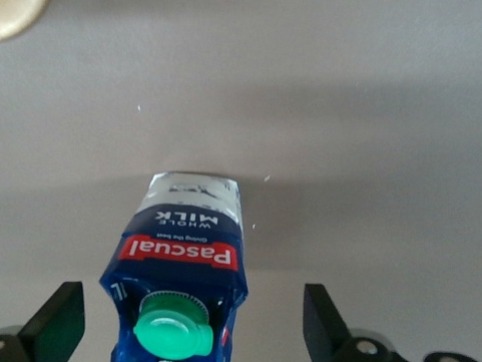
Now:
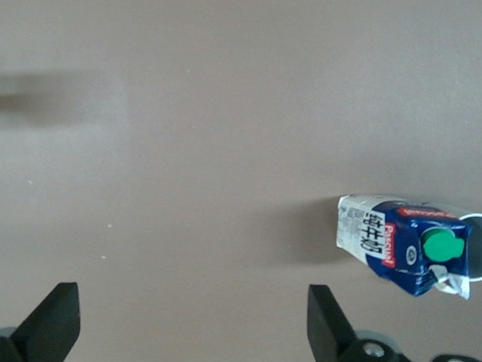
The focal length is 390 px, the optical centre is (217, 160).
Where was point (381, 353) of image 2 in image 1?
on the gripper
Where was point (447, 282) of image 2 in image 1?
out of view
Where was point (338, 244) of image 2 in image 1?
out of view
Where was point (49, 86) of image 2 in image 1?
out of view
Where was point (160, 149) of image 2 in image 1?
[355, 56]
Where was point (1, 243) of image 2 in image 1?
[93, 201]
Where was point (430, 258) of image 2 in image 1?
out of view
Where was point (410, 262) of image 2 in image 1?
out of view
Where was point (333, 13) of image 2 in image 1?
out of view
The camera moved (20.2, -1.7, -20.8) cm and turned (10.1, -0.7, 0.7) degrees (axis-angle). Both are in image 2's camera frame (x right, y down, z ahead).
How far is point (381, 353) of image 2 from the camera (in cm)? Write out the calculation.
In image 1: it moves with the camera, so can't triangulate
Depth ≈ 10.2 cm
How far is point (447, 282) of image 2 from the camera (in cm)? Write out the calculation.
In image 1: out of view, so can't triangulate
Depth ≈ 37.2 cm
